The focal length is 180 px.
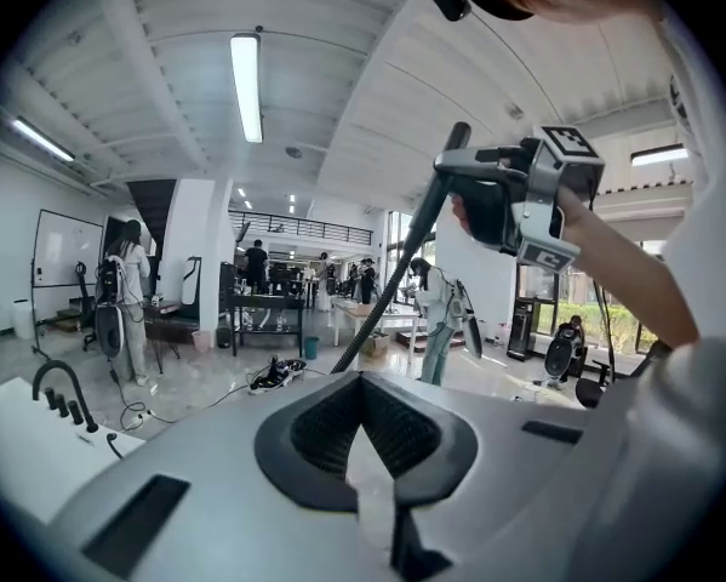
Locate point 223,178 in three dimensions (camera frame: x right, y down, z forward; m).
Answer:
(-2.151, -1.726, 2.119)

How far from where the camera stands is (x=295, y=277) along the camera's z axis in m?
4.462

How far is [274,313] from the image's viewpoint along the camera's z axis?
2.608 m

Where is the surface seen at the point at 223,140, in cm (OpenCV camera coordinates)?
(-185.4, -201.0, 161.9)

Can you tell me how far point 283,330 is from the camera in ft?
8.271

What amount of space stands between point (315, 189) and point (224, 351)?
9.694 feet

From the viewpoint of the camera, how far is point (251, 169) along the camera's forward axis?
2282 mm

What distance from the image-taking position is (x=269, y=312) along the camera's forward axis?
2.574 m

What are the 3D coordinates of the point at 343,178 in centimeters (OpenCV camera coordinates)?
(-32.0, -190.0, 278.5)

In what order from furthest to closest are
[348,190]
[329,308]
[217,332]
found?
1. [329,308]
2. [348,190]
3. [217,332]

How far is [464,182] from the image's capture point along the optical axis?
0.675 feet

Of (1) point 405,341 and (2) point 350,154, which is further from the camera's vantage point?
(1) point 405,341

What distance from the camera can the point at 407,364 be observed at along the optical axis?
260.9 centimetres

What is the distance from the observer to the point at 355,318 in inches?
90.32

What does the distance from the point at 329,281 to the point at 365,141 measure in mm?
3290

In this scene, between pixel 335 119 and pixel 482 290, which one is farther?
pixel 482 290

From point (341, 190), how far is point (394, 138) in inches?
52.99

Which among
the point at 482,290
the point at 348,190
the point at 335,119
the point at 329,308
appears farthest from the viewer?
the point at 329,308

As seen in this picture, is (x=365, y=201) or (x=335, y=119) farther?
(x=365, y=201)

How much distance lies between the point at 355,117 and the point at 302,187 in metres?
1.531

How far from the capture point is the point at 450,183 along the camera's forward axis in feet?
0.705

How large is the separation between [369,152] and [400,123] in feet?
2.123

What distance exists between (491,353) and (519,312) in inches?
38.53
